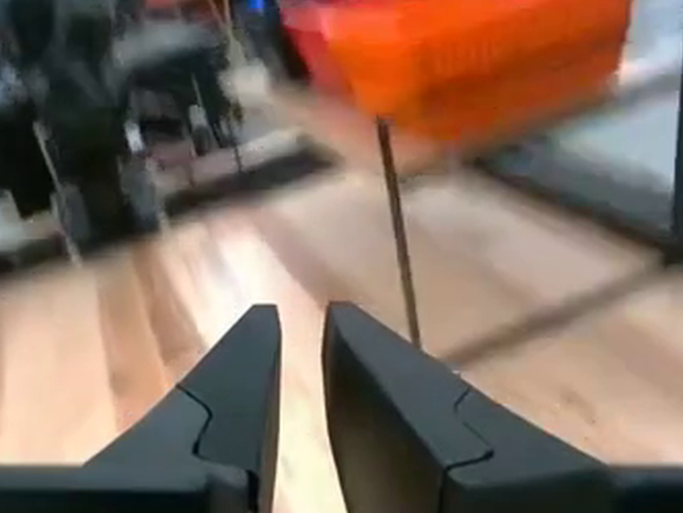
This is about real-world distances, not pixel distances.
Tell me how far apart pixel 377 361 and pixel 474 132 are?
1.045ft

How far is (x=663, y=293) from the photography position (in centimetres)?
48.5

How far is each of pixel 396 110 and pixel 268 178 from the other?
0.454m

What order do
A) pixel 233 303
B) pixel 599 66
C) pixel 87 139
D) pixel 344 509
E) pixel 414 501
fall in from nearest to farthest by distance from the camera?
pixel 414 501 < pixel 344 509 < pixel 599 66 < pixel 233 303 < pixel 87 139

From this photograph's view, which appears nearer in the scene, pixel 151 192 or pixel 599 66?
pixel 599 66

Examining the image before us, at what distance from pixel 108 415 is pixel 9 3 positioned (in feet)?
1.322

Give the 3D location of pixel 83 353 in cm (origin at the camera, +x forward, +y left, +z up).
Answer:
(56.1, 22.5, -8.5)

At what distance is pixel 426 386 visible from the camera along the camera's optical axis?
3.08 inches

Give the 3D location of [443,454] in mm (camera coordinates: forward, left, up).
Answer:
(64, -9, -18)

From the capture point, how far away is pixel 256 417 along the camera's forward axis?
2.71 inches

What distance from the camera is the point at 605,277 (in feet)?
1.688

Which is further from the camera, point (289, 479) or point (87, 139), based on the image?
point (87, 139)

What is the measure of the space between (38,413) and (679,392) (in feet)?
1.410

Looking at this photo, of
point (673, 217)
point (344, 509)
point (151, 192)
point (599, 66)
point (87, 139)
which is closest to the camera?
point (344, 509)

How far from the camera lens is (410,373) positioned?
81 mm

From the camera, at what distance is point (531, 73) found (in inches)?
15.11

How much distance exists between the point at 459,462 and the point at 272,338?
0.115 feet

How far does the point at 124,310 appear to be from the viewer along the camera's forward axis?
2.024ft

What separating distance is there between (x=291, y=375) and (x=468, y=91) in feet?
0.755

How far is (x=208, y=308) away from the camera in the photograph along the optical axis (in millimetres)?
590

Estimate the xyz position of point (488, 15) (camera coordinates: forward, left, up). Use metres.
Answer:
(0.357, -0.075, 0.126)

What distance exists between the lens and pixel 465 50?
0.359 meters
